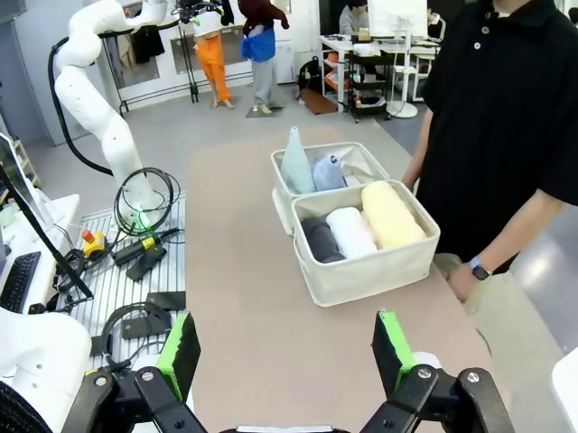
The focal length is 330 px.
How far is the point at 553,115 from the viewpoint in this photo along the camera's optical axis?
0.394 metres

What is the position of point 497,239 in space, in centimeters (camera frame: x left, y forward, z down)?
(-42.3, 56.0, 2.5)

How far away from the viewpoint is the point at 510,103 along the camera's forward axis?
456mm

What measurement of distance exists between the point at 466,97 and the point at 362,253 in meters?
0.374

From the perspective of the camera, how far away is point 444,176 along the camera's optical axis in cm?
65.5

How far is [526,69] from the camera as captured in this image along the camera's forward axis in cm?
40.0

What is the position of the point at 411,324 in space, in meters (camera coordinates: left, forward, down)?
(-0.251, 0.598, 0.192)

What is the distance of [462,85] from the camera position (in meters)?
0.544

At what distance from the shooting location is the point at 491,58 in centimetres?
45.9

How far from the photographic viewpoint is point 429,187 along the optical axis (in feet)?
2.348

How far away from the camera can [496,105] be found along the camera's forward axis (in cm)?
48.6

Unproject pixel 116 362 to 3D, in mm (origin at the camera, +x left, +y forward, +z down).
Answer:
(492, 832, 400)

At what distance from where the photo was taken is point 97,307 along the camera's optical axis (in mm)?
986
